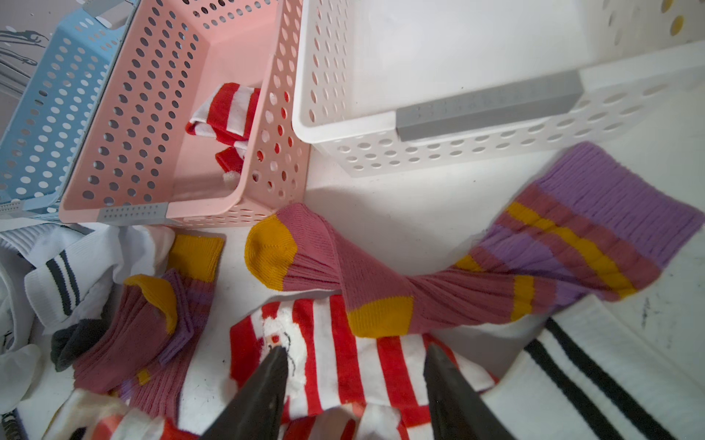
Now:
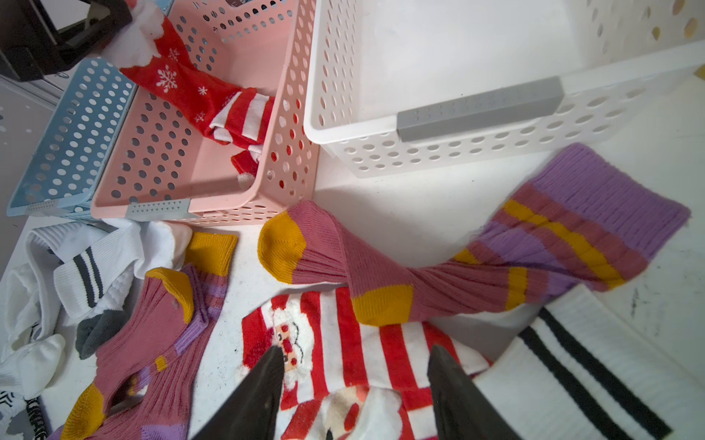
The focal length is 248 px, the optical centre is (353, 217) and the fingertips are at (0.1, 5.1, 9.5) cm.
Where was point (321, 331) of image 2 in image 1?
[314, 343]
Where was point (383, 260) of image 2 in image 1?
[380, 269]
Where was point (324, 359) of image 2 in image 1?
[317, 373]
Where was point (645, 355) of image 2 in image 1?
[657, 369]
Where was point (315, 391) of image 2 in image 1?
[309, 408]
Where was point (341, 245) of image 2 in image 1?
[335, 253]
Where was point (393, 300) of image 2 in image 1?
[392, 311]
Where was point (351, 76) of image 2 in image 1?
[343, 66]
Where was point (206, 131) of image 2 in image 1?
[187, 126]
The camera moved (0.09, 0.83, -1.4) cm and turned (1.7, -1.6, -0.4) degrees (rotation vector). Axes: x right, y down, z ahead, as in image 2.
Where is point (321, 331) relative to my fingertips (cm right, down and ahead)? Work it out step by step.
In image 1: (314, 343)
Lens distortion: small
Without the rotation = (314, 343) rotated by (-1.7, 1.6, 0.4) degrees = (320, 352)
Parallax in y = 352 − 331 = 21 px
Pixels from centre = 352 − 217 = 135 px
Depth = (focal length × move down − pixels from centre × move ahead) ÷ parallax = (248 × 0.83 − 135 × (-1.4)) ÷ 21 = (205.84 − (-189)) ÷ 21 = 394.84 ÷ 21 = 18.8 cm
Right of the camera ≈ -2.4 cm
Down from the camera ≈ 8.1 cm
From the fingertips = (right, down, depth) − fingertips = (-2.4, 8.1, 18.8) − (0.1, 5.1, 9.5) = (-2.5, 3.0, 9.3) cm
Between the fingers? no
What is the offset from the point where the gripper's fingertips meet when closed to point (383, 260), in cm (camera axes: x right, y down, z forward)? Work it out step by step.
In image 1: (380, 269)
Lens distortion: small
Without the rotation = (380, 269) rotated by (-1.7, 1.6, 0.4) degrees = (387, 277)
Parallax in y = 277 − 260 = 17 px
Pixels from centre = 277 − 217 = 60 px
Depth = (focal length × move down − pixels from centre × move ahead) ÷ parallax = (248 × 0.83 − 60 × (-1.4)) ÷ 17 = (205.84 − (-84)) ÷ 17 = 289.84 ÷ 17 = 17.0 cm
Right of the camera ≈ 2.1 cm
Down from the camera ≈ 2.8 cm
From the fingertips = (right, down, depth) − fingertips = (2.1, 2.8, 17.0) − (0.1, 5.1, 9.5) = (2.0, -2.3, 7.5) cm
Between the fingers? no
